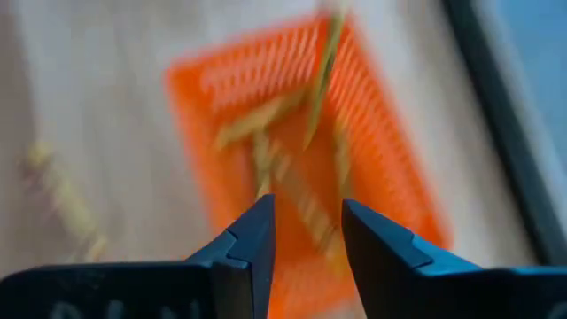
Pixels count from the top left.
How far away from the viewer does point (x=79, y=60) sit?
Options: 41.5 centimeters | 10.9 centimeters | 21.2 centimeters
21.2 centimeters
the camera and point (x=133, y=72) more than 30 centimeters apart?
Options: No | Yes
No
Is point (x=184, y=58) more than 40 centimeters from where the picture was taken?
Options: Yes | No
No
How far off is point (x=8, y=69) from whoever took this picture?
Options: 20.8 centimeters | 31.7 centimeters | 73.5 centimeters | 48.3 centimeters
20.8 centimeters
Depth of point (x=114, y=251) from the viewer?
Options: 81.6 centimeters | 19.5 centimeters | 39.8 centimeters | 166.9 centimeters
19.5 centimeters
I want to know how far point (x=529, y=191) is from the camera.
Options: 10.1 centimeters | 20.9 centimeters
20.9 centimeters
